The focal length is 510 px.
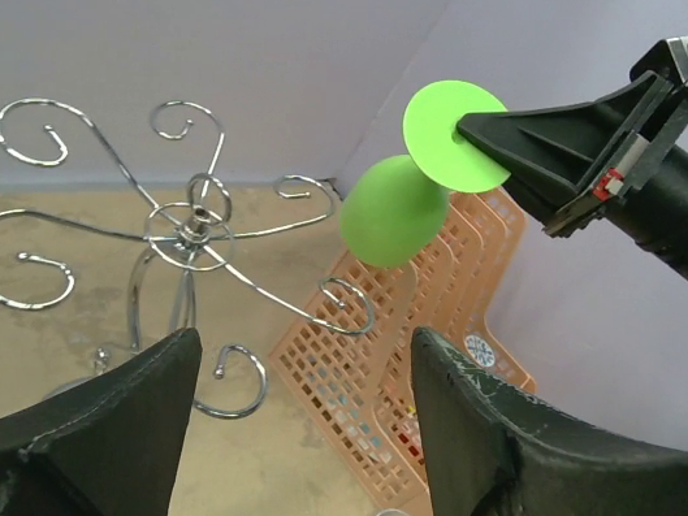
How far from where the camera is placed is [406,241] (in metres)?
0.385

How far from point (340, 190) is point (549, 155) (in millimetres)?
830

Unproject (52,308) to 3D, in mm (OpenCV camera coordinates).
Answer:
(-340, 59, 580)

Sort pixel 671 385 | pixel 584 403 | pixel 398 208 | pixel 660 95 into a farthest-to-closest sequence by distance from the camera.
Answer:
pixel 584 403, pixel 671 385, pixel 398 208, pixel 660 95

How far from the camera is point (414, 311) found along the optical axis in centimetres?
60.6

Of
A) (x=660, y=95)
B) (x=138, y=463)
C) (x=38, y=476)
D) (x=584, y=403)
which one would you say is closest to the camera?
(x=38, y=476)

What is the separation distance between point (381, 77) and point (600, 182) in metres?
0.731

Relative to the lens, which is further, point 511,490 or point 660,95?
point 660,95

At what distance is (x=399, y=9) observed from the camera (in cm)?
83.0

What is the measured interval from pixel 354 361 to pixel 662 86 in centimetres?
40.6

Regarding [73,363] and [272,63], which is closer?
[73,363]

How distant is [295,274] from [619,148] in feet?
1.979

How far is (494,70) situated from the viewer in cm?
83.7

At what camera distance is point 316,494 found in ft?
1.944

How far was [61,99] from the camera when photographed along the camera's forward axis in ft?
2.066

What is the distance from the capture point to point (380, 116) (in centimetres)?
101.5

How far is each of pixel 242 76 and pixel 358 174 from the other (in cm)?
38.0

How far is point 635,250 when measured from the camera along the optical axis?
723mm

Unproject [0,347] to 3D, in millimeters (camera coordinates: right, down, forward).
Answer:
(-363, 95, 522)

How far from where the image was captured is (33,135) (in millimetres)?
650

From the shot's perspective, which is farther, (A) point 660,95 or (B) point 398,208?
(B) point 398,208

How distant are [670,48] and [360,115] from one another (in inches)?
27.95

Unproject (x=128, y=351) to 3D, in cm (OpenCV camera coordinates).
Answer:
(-25.4, 11.0, 58.9)
